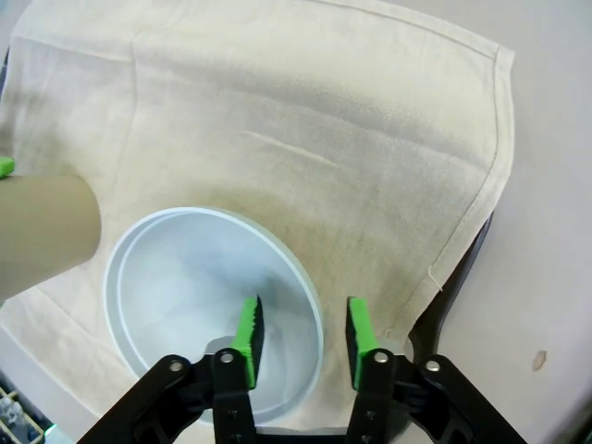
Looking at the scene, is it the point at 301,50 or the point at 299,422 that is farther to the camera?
the point at 299,422

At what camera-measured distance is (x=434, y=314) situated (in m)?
0.15

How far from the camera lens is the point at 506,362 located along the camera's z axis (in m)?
0.17

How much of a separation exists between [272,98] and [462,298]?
151mm

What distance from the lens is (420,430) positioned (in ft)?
0.64

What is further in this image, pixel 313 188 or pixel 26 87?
pixel 26 87

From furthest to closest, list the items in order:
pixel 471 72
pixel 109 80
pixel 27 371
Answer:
1. pixel 27 371
2. pixel 109 80
3. pixel 471 72

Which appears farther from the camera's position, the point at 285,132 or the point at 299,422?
the point at 299,422

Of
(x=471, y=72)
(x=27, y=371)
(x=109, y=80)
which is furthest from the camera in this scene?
(x=27, y=371)

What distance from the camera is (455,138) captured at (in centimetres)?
14.3

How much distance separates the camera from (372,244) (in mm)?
166

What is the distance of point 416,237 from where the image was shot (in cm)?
15.7

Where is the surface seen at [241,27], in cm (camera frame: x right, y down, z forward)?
(-3.5, -12.1, 17.4)

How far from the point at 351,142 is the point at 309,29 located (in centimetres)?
7.5

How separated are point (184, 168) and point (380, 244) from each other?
0.12m

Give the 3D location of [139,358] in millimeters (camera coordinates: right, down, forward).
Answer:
(-91, 73, 165)

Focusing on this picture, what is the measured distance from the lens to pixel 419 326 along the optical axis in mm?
161

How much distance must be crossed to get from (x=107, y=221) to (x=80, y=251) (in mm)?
29

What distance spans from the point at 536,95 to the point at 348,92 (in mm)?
110

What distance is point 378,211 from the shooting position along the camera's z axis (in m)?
0.16

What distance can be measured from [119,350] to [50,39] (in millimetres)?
255

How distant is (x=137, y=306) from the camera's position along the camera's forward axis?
16.7 centimetres

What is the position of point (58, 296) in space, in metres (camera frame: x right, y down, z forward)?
(-0.211, 0.058, 0.236)
